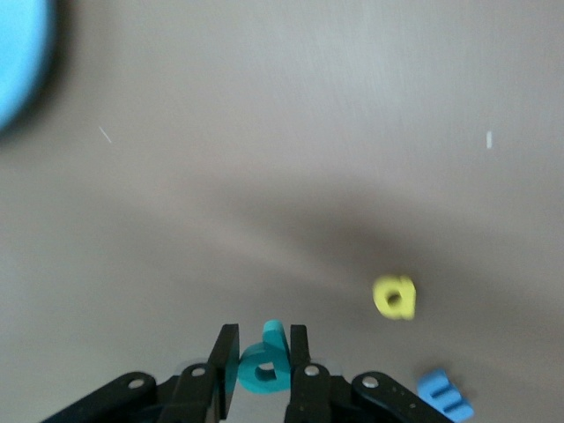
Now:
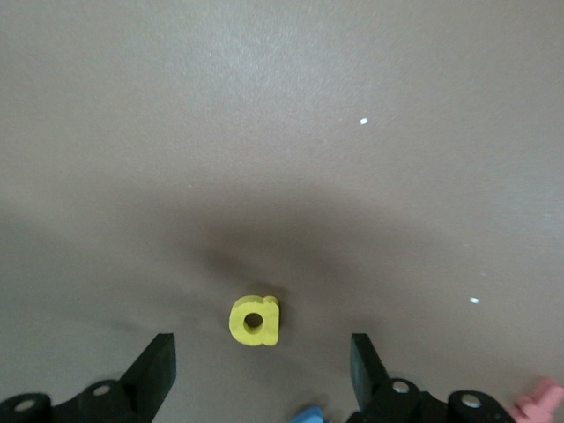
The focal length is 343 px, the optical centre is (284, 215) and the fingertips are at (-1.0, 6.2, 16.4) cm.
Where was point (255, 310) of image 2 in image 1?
[397, 289]
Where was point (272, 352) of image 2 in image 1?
[408, 325]
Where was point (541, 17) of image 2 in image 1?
out of view
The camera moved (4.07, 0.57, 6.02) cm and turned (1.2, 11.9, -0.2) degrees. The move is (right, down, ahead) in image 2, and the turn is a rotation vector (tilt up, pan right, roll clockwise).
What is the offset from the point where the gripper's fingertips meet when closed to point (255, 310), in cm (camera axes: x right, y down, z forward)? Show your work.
Match in image 1: (397, 289)
Lens distortion: small
Without the rotation = (397, 289) rotated by (-1.2, -11.9, 0.2) degrees = (322, 293)
Disparity in x = 322 − 255 = 67 px
Pixels from centre = 322 − 284 = 38 px
Depth = (focal length × move right − pixels from centre × move ahead) / disparity = (343 × 4.07 − 38 × 6.02) / 67 = (1396.01 − 228.76) / 67 = 1167.25 / 67 = 17.4 cm
Right of the camera = (x − centre x) × depth / focal length = (255 − 284) × 17.4 / 343 = -1.5 cm
Down from the camera = (y − centre y) × depth / focal length = (310 − 215) × 17.4 / 343 = 4.8 cm
From the fingertips = (right, down, depth) − fingertips = (-1.5, 4.8, 17.4) − (-1.0, 6.2, 16.4) = (-0.5, -1.4, 1.0) cm
Between the fingers? maybe
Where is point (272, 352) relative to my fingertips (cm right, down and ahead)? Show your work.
Match in image 1: (408, 325)
Lens distortion: small
Without the rotation = (408, 325) rotated by (-1.2, -11.9, 0.2) degrees = (332, 328)
Disparity in x = 332 − 272 = 60 px
Pixels from centre = 332 − 284 = 48 px
Depth = (focal length × move right − pixels from centre × move ahead) / disparity = (343 × 4.07 − 48 × 6.02) / 60 = (1396.01 − 288.96) / 60 = 1107.05 / 60 = 18.5 cm
Right of the camera = (x − centre x) × depth / focal length = (272 − 284) × 18.5 / 343 = -0.6 cm
Down from the camera = (y − centre y) × depth / focal length = (352 − 215) × 18.5 / 343 = 7.4 cm
From the fingertips = (right, down, depth) − fingertips = (-0.6, 7.4, 18.5) − (-1.0, 6.2, 16.4) = (0.4, 1.2, 2.1) cm
Between the fingers? no
